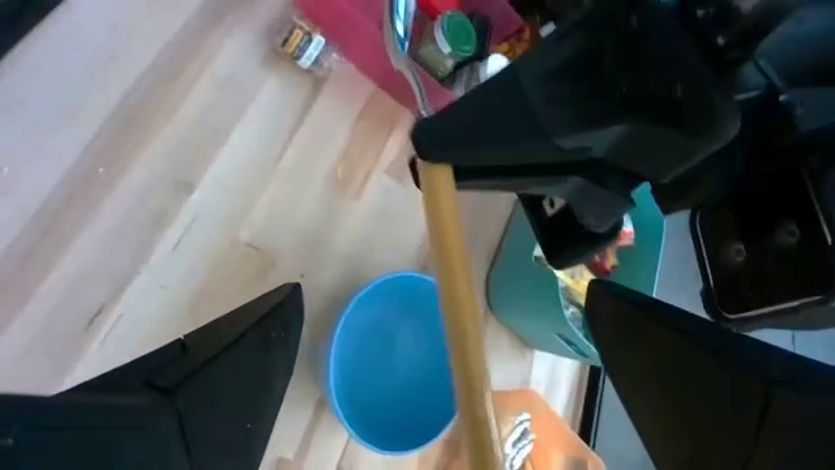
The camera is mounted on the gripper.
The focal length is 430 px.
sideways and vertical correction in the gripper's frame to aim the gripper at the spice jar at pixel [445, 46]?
To line the gripper up with the spice jar at pixel [445, 46] in its own frame, it should move 17 mm to the right and 79 mm up.

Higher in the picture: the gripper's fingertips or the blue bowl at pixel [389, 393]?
In the picture, the gripper's fingertips appear higher than the blue bowl at pixel [389, 393].

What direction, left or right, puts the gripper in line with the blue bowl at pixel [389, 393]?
Left for the blue bowl at pixel [389, 393].

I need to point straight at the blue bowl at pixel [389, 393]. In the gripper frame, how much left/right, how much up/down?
It's 36 mm to the left and 231 mm down in the gripper's frame.

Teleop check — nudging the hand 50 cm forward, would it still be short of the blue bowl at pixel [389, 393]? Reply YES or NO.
NO

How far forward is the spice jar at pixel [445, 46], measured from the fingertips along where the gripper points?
Looks like 340 mm.

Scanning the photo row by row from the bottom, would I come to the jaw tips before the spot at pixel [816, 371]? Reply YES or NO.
NO.

